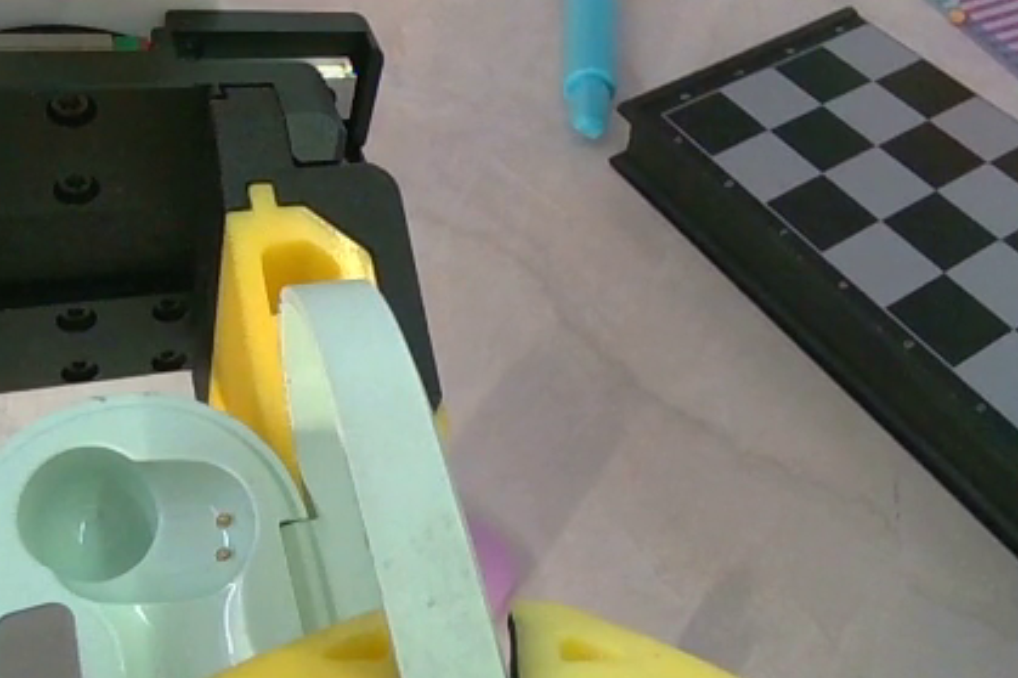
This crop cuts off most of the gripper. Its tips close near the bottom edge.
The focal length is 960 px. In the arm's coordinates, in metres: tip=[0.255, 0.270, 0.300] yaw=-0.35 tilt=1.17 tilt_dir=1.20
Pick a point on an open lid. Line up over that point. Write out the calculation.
Open lid: at (382, 489)
Going straight down, the gripper lands at: (470, 657)
Error right in the picture ≈ -0.008 m
Error up in the picture ≈ 0.004 m
Picture right, in the arm's axes = (cos(yaw), sin(yaw)) = (cos(-0.35), sin(-0.35)) = (0.939, -0.343)
Picture up, in the arm's axes = (-sin(yaw), cos(yaw)) = (0.343, 0.939)
Move = error right × picture right + error up × picture up = -0.008 × (0.939, -0.343) + 0.004 × (0.343, 0.939) = (-0.006, 0.007) m
New position = tip + move = (0.255, 0.270) + (-0.006, 0.007) = (0.249, 0.277) m
Length of the move = √((-0.006)² + 0.007²) = 0.009 m
Already lined up (within 0.02 m)? 0.009 < 0.02, so yes
